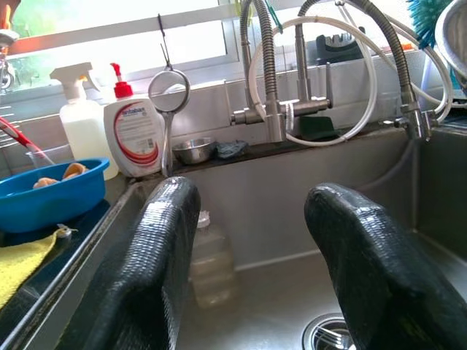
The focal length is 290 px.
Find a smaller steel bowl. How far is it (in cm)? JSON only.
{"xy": [197, 151], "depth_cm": 51.1}
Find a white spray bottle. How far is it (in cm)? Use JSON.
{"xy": [82, 116], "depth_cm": 48.7}
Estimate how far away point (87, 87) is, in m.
0.50
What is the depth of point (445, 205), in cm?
50.2
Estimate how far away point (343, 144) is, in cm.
53.0
